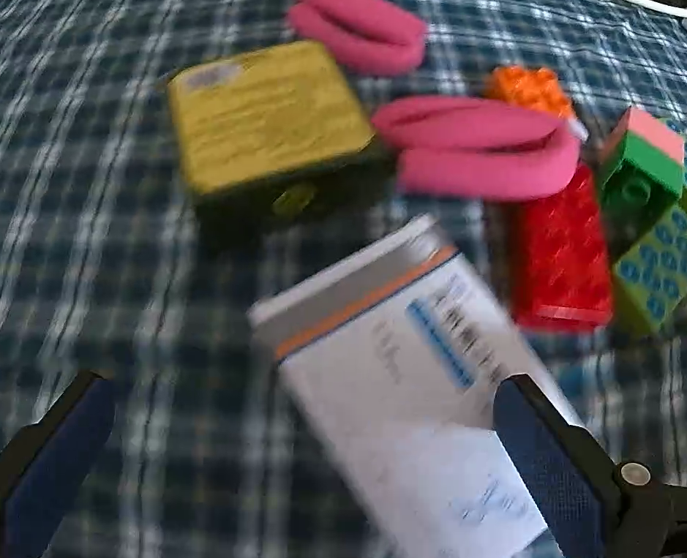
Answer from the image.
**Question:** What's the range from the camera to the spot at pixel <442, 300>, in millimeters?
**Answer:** 125 mm

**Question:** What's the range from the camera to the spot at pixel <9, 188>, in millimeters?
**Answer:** 161 mm

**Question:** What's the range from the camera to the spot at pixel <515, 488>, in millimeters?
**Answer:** 106 mm

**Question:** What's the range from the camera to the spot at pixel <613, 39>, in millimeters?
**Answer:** 225 mm

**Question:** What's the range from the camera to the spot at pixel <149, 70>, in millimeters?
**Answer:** 191 mm

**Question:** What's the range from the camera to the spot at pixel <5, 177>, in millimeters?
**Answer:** 163 mm

